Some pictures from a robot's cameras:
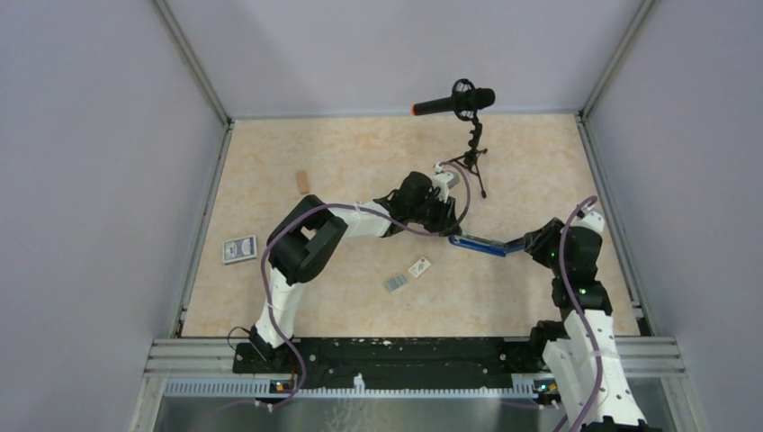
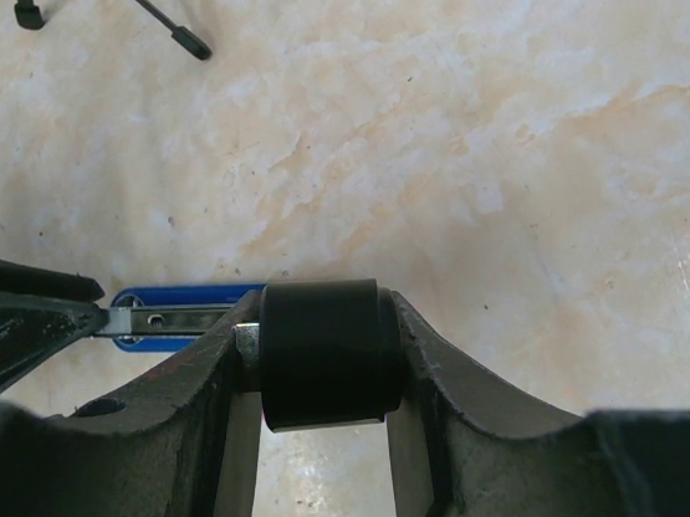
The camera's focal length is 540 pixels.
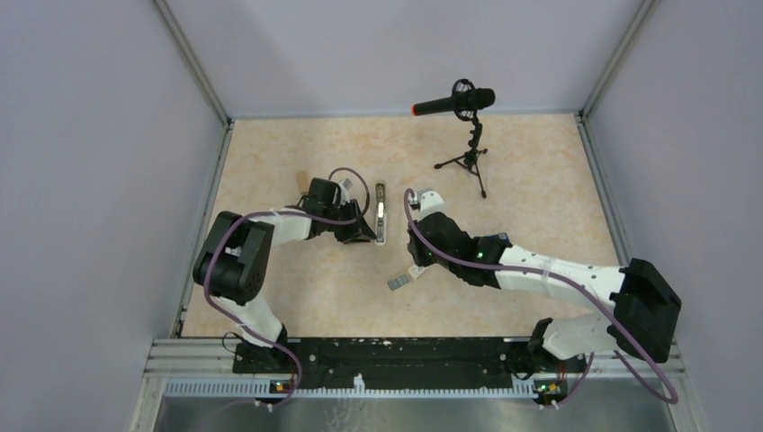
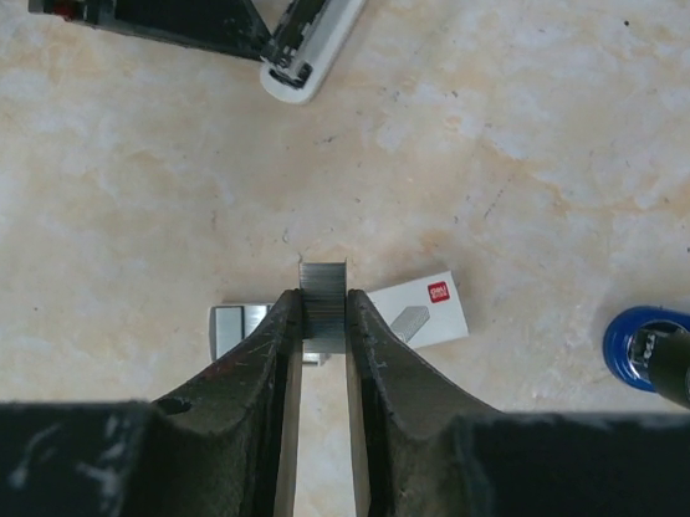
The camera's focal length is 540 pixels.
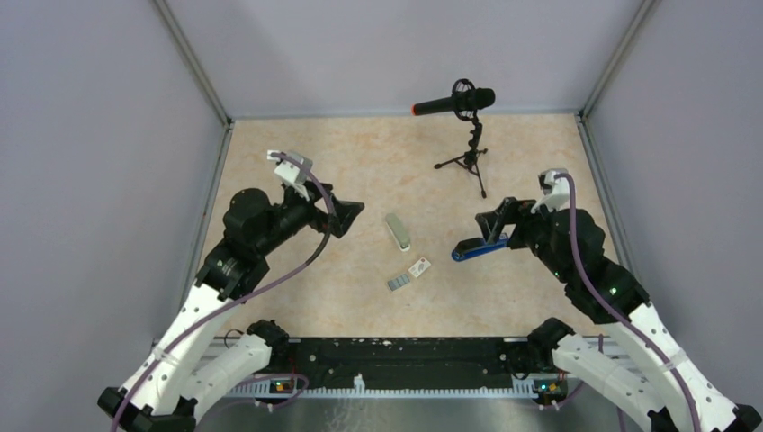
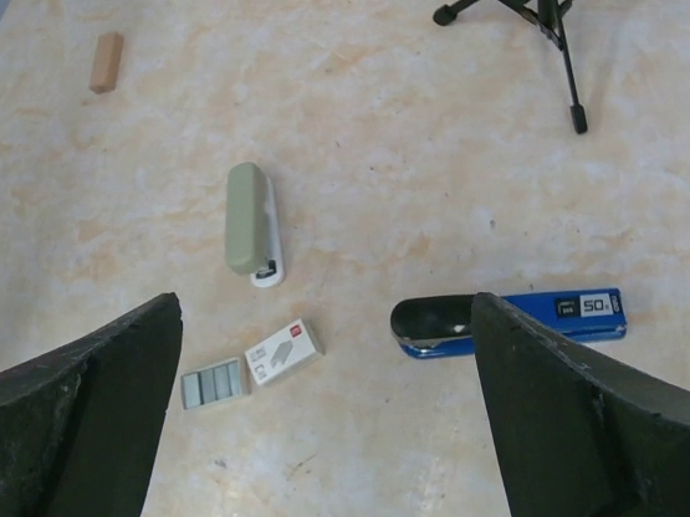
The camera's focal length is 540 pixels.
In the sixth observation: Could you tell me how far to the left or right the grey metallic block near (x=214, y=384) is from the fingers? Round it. It comes to 4 inches left.
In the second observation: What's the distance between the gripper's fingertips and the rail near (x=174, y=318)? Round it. 6 inches away.
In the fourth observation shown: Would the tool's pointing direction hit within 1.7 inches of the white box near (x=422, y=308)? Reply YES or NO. NO
